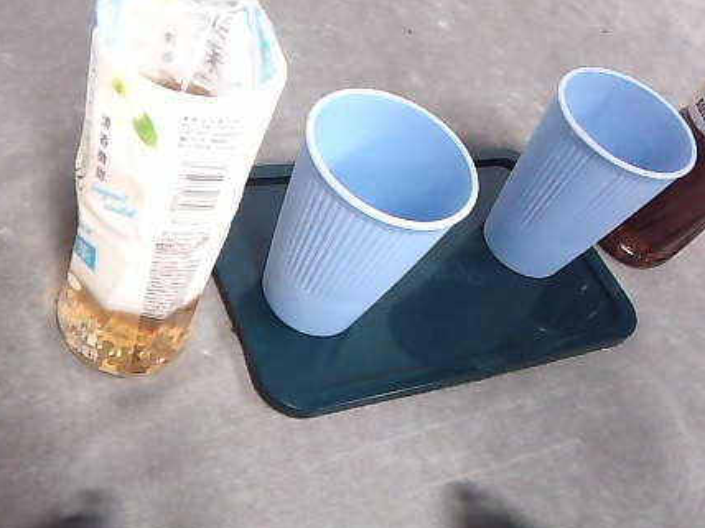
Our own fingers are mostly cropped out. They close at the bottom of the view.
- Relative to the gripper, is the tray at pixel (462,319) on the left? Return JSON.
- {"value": false}
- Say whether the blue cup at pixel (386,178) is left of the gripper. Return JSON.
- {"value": false}
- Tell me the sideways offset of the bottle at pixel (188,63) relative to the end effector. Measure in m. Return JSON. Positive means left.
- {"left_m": 0.03}
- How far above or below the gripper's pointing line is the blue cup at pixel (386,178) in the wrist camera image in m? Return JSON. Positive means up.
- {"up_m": 0.01}
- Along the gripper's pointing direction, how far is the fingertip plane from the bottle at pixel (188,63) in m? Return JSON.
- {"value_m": 0.14}
